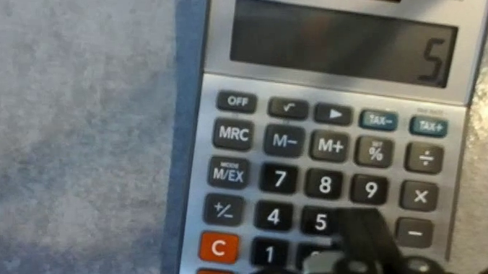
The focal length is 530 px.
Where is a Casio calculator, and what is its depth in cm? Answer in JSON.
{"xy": [334, 91], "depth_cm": 19.7}
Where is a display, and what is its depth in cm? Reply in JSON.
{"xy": [340, 42], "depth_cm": 19.4}
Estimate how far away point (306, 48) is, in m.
0.194
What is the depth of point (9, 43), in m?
0.207
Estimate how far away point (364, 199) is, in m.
0.198
